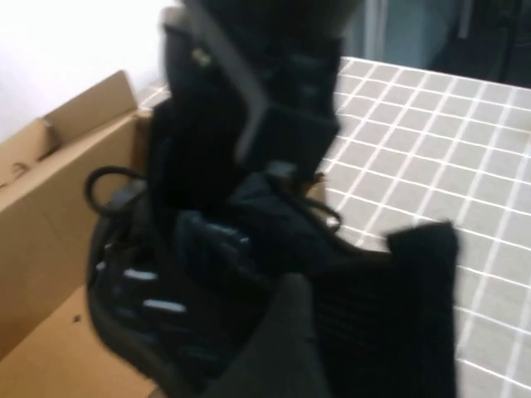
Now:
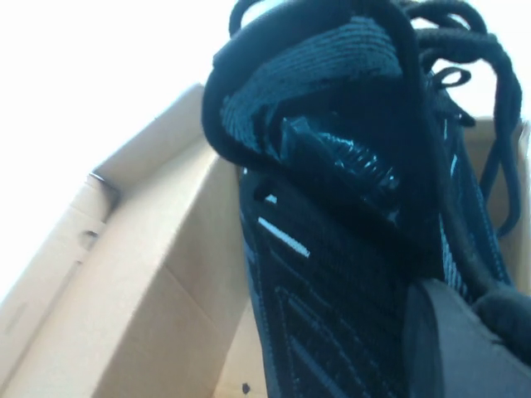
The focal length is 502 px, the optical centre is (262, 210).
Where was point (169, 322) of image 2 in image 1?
[22, 241]
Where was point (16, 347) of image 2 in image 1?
out of view
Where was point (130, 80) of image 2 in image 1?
[111, 57]
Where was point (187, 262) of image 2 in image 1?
[59, 204]
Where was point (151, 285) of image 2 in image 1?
[16, 207]
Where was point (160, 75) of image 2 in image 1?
[143, 62]
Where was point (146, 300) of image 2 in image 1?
[6, 216]
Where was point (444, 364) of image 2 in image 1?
on the gripper
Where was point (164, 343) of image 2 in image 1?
[11, 255]
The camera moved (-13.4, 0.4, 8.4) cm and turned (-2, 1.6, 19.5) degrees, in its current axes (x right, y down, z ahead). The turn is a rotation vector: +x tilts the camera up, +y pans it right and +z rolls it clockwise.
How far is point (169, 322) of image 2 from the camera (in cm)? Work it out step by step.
Same point in image 1: (22, 241)
Lens distortion: small
With the camera's turn undone = (22, 241) rotated by (2, -1.6, -19.5) degrees = (27, 305)
Parallax in x = 27 − 169 = -142 px
Pixels from centre = 27 − 262 = -235 px
Depth = (focal length × move right − pixels from centre × move ahead) ÷ parallax = (502 × (-13.4) − (-235) × 8.4) ÷ (-142) = (-6726.8 − (-1974)) ÷ (-142) = -4752.8 ÷ (-142) = 33.5 cm
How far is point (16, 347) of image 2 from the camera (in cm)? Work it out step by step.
Same point in image 1: out of view, so can't triangulate
Depth ≈ 43.8 cm
